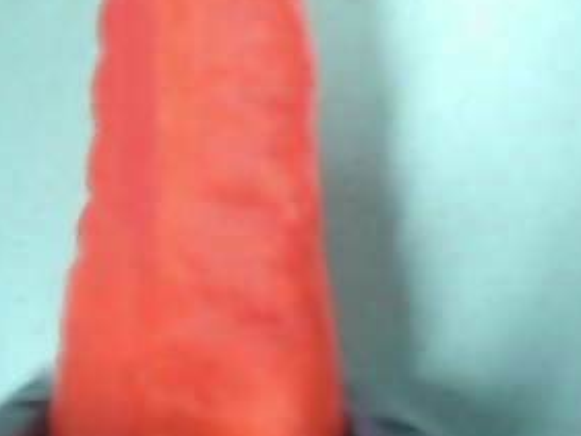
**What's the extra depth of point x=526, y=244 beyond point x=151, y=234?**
Around 4.1 centimetres, I think.

